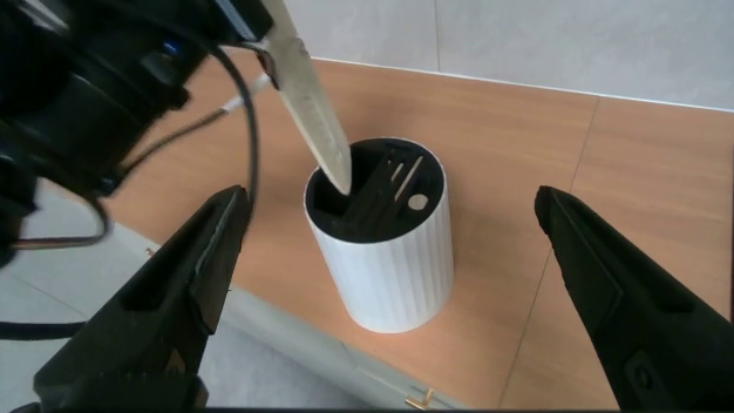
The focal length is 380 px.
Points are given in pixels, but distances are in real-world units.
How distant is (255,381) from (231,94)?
98.7 centimetres

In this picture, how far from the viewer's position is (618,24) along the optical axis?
59.2 cm

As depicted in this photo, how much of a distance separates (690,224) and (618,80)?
273mm

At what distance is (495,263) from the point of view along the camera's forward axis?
1.785 feet

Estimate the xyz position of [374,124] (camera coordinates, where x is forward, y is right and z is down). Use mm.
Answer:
(802, 16, -170)

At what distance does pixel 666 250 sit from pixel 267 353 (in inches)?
49.69

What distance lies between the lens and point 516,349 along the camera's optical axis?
18.25 inches

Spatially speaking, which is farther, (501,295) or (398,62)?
(398,62)

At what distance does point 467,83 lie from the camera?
2.666 ft

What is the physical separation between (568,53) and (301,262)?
0.577 metres

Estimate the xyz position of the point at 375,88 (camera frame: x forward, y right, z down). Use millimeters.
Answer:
(883, 20, -271)

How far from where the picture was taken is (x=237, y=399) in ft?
4.319

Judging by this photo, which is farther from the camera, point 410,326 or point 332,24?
point 332,24

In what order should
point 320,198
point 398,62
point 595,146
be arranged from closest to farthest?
point 320,198
point 595,146
point 398,62

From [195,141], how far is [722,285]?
0.996m

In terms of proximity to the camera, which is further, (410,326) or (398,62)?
(398,62)

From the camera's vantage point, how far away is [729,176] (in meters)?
0.561

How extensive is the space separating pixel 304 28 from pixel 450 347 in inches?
30.97

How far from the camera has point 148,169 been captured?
0.884 metres

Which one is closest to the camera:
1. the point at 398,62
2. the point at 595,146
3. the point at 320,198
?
the point at 320,198

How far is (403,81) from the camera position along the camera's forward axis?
2.893 feet

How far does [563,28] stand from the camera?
2.087 ft

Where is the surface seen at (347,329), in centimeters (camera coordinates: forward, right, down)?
(52.3, -2.6, 16.8)
